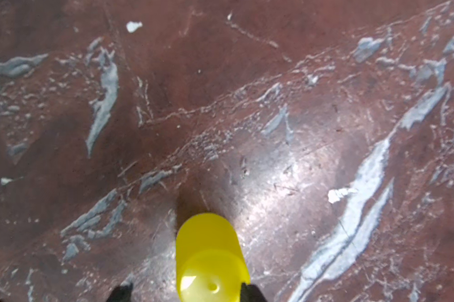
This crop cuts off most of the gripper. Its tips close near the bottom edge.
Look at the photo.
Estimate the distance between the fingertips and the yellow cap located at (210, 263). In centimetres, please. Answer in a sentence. From the fingertips, the distance to the yellow cap located at (210, 263) comes to 1.3 centimetres.
